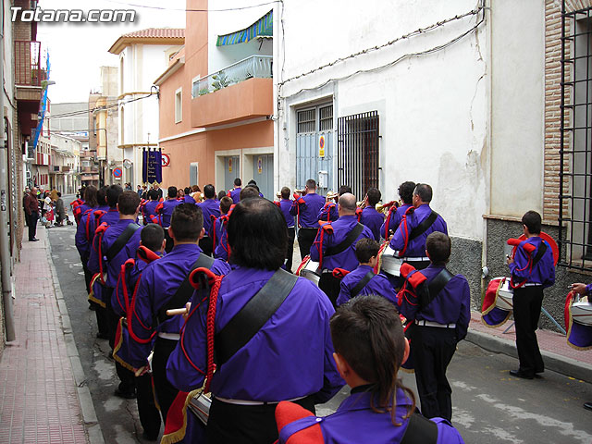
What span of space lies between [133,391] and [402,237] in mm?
3639

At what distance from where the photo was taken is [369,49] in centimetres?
1362

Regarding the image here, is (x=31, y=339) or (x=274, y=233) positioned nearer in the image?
(x=274, y=233)

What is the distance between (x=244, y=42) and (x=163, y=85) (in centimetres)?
1363

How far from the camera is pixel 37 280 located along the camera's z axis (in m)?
13.5

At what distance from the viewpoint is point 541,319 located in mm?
8750

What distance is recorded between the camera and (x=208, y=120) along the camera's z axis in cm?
2230

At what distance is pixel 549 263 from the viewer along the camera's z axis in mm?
6629

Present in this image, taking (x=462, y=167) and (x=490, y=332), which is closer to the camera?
(x=490, y=332)

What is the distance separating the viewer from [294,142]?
59.0 ft

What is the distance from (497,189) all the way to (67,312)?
722 centimetres

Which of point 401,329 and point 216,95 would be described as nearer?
point 401,329

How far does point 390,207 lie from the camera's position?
9.20 metres

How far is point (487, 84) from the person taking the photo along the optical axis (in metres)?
9.86

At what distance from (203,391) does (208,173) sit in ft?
74.5

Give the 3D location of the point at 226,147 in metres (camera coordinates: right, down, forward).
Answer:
(-2.53, -2.70, 23.12)

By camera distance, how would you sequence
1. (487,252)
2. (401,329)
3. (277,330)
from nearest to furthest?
1. (401,329)
2. (277,330)
3. (487,252)

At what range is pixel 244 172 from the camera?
2155 cm

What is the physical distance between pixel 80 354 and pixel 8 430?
8.89 feet

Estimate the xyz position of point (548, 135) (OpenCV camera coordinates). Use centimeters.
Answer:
(345, -118, 869)

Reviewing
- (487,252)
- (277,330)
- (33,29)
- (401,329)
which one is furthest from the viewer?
(33,29)

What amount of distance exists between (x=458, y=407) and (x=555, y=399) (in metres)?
1.03

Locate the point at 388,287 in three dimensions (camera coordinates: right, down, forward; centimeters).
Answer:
(82, 58, 563)
